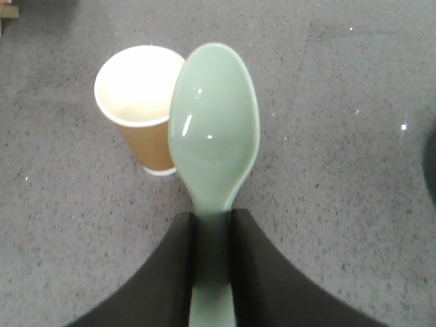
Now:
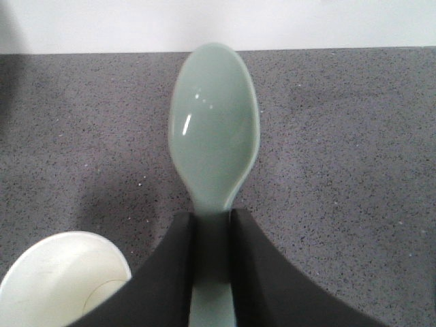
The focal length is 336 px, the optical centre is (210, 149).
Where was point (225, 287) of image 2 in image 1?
moved
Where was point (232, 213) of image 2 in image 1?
on the gripper
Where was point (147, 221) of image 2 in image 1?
hidden
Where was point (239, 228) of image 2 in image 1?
on the gripper
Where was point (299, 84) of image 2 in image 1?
[322, 20]
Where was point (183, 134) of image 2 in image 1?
moved
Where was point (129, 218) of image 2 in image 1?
hidden
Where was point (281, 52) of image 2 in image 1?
out of view
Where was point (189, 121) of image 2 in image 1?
moved
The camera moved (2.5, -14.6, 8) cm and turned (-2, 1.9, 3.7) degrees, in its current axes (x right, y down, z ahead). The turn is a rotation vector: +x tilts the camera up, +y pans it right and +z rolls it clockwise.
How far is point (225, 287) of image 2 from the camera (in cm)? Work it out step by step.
Same point in image 1: it moved, so can't triangulate
Depth ≈ 11.1 cm
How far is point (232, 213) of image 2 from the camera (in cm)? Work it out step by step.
Same point in image 1: it moves with the camera, so can't triangulate
Depth ≈ 11.3 cm
